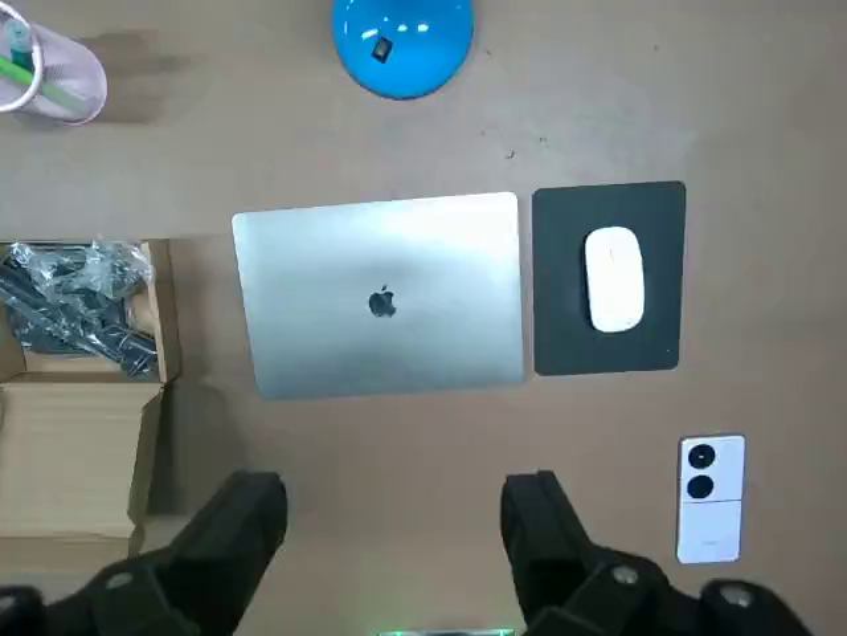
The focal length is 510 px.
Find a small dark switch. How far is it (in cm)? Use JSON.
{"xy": [381, 51], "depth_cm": 48.2}
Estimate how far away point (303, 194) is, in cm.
54.8
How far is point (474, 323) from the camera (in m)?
0.571
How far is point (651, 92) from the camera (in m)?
0.521
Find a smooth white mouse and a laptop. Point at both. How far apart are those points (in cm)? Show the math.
Smooth white mouse: pixel (614, 278), depth: about 53.8 cm
Laptop: pixel (381, 297), depth: about 56.6 cm
Offset across the image: about 24.8 cm
Depth offset = 56.6 - 53.8 = 2.8 cm
Straight-line distance = sqrt(offset across the image^2 + depth offset^2) = sqrt(24.8^2 + 2.8^2) = 25.0 cm
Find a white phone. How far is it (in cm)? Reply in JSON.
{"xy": [711, 497], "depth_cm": 61.2}
